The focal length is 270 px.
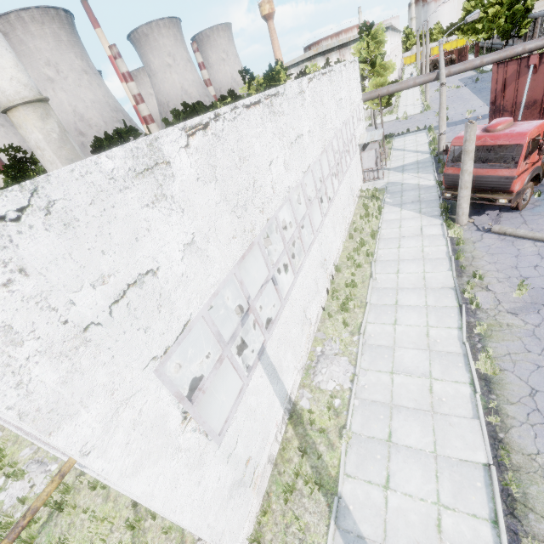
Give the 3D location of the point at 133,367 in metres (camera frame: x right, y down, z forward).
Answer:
(-1.92, 1.32, 3.76)

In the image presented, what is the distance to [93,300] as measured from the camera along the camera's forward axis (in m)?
3.32

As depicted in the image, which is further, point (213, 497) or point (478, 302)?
point (478, 302)

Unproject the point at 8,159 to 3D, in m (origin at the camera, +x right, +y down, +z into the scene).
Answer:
(-21.43, -9.17, 22.16)

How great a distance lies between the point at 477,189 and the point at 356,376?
10.5 meters

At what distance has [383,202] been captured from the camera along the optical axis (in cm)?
1741

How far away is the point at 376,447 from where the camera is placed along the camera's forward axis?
6.90 metres

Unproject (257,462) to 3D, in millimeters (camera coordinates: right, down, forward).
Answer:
(-360, 4612, 6574)

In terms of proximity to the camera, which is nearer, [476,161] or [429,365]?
[429,365]

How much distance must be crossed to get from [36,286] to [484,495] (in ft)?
28.4

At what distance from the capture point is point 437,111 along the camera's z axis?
32.0 metres

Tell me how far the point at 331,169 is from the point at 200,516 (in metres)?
13.3

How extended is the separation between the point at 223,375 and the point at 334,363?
4075 millimetres

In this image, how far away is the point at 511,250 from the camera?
10914 mm

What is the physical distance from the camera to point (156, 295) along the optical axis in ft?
13.6

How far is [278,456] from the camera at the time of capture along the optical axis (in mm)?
7441

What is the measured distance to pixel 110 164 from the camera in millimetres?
3551

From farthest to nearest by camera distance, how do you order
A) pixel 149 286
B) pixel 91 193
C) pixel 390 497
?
pixel 390 497 → pixel 149 286 → pixel 91 193

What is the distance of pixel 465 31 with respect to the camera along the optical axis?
64.4m

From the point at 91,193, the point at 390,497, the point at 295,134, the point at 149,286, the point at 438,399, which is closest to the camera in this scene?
the point at 91,193

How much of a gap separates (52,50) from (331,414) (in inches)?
4528

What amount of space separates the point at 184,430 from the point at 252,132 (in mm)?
6535

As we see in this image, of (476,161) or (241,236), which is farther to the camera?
(476,161)
